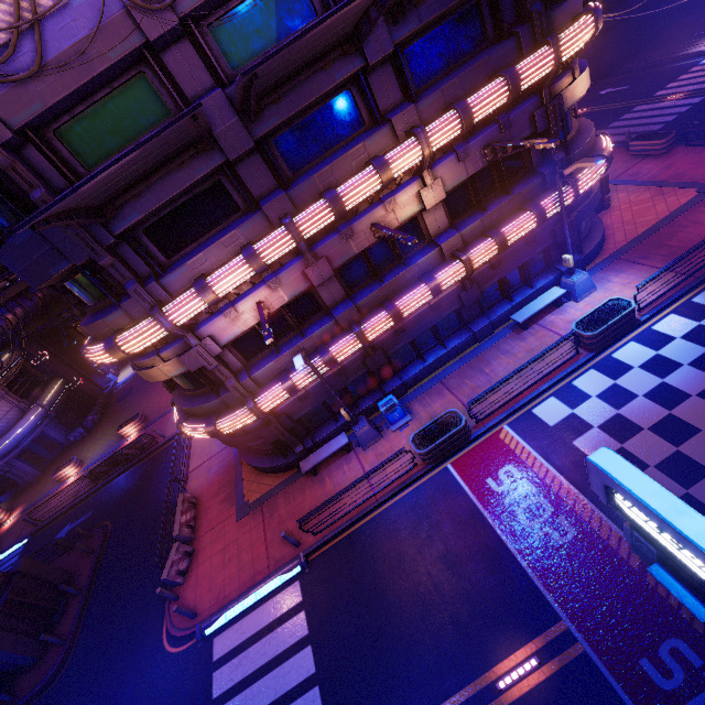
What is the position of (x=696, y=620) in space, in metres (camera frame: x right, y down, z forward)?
(7.58, 5.91, 7.76)

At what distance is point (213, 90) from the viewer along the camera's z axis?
9766 mm

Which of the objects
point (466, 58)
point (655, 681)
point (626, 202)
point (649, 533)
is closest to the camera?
point (649, 533)

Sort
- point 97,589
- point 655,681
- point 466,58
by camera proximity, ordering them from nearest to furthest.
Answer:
1. point 655,681
2. point 466,58
3. point 97,589

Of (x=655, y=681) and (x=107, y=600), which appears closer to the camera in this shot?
(x=655, y=681)

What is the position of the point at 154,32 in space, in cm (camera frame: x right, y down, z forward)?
(-490, -792, 873)

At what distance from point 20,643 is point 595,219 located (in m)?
33.7

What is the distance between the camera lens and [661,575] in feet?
12.8

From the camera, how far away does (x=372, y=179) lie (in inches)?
441

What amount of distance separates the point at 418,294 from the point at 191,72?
9724 mm

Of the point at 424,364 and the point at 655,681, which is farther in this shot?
the point at 424,364

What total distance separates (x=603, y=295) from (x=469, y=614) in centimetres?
1344

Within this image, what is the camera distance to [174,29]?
889cm

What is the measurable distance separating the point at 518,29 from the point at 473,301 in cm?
917

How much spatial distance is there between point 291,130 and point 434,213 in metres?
5.94

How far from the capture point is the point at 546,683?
817 centimetres

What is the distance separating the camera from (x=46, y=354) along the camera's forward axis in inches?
1405

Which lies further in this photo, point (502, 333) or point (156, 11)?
point (502, 333)

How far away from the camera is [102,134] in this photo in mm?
9906

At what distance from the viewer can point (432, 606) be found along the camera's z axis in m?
10.3

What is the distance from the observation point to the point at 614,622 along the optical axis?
8.34 meters

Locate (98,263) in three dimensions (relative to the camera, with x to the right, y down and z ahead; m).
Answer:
(-7.49, -2.62, 10.40)

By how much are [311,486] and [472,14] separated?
718 inches
